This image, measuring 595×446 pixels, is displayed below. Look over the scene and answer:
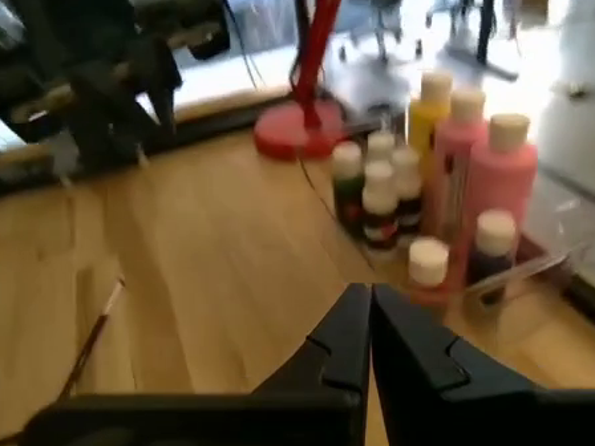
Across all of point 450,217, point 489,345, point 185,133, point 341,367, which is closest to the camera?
point 341,367

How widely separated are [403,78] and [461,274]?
286.4 centimetres

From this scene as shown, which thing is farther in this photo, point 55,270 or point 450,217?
point 55,270

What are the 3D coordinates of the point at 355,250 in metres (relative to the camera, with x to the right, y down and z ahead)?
(0.062, 0.029, 0.453)

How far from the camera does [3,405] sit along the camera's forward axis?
36.5 centimetres

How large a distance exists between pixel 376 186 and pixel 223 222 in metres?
0.216

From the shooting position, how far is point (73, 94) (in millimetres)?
329

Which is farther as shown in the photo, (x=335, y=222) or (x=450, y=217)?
(x=335, y=222)

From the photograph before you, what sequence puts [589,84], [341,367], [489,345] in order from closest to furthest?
[341,367]
[489,345]
[589,84]

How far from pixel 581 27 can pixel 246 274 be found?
4.264 metres

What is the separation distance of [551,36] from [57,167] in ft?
12.970

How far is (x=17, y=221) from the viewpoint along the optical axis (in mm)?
585

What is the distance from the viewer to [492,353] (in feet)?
1.095

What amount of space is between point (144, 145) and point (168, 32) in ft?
1.158

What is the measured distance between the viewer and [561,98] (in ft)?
8.203

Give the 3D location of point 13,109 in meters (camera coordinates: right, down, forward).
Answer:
(-0.203, -0.082, 0.325)

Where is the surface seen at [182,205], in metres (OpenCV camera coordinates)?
(-0.145, -0.023, 0.565)

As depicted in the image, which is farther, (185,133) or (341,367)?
(185,133)

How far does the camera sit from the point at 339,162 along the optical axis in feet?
1.342

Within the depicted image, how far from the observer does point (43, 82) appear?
32.6cm

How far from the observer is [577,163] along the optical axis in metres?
1.950

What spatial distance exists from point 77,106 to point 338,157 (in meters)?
0.218

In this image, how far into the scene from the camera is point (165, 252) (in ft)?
1.616
